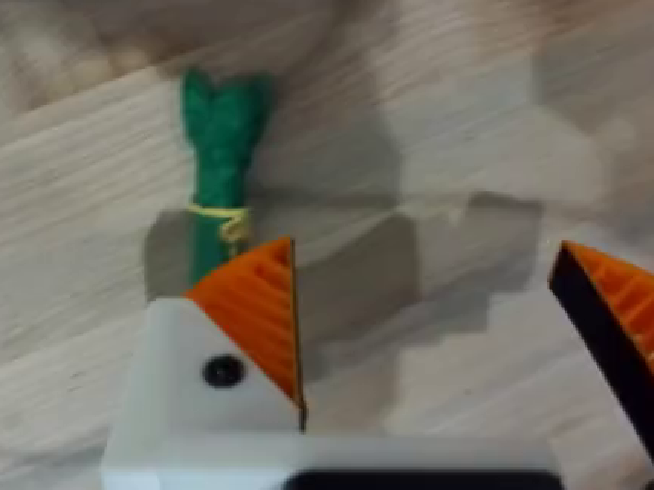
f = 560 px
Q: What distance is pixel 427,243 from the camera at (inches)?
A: Around 10.3 inches.
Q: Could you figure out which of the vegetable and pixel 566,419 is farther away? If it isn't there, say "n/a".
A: I think pixel 566,419.
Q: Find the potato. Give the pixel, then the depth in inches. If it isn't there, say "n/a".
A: n/a
